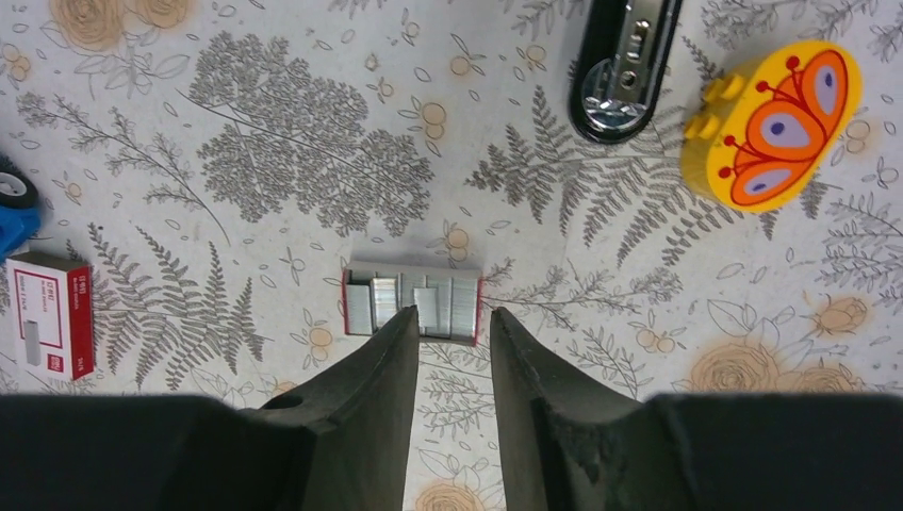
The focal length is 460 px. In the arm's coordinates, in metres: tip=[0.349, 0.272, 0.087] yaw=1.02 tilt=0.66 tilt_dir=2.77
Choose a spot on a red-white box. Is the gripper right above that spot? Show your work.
Red-white box: pixel (48, 279)
Where the gripper would land: (478, 260)
Offset right in the image ≈ -0.232 m
Offset up in the image ≈ -0.012 m
Image right, in the arm's axes = (cos(yaw), sin(yaw)) = (cos(1.02), sin(1.02)) = (0.523, 0.852)
Image up, in the arm's axes = (-sin(yaw), cos(yaw)) = (-0.852, 0.523)
Move = offset right × image right + offset up × image up = -0.232 × (0.523, 0.852) + (-0.012) × (-0.852, 0.523) = (-0.111, -0.204) m
New position = tip + move = (0.349, 0.272) + (-0.111, -0.204) = (0.238, 0.068) m
Length of the move = √((-0.111)² + (-0.204)²) = 0.232 m
Lined up (within 0.02 m)? 0.232 ≥ 0.02, so no
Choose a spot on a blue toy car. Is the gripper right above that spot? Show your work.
Blue toy car: pixel (20, 220)
Where the gripper would land: (478, 260)
Offset right in the image ≈ -0.237 m
Offset up in the image ≈ 0.020 m
Image right, in the arm's axes = (cos(yaw), sin(yaw)) = (cos(1.02), sin(1.02)) = (0.523, 0.852)
Image up, in the arm's axes = (-sin(yaw), cos(yaw)) = (-0.852, 0.523)
Move = offset right × image right + offset up × image up = -0.237 × (0.523, 0.852) + 0.020 × (-0.852, 0.523) = (-0.141, -0.191) m
New position = tip + move = (0.349, 0.272) + (-0.141, -0.191) = (0.208, 0.081) m
Length of the move = √((-0.141)² + (-0.191)²) = 0.237 m
Lined up (within 0.02 m)? 0.237 ≥ 0.02, so no
